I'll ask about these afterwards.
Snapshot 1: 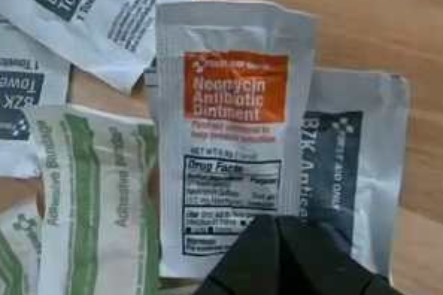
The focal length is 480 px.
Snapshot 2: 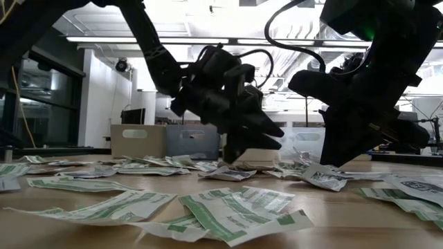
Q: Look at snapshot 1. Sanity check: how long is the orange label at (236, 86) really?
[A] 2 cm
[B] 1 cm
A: [A] 2 cm
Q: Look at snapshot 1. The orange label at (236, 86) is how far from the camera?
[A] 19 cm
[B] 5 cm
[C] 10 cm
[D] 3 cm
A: [C] 10 cm
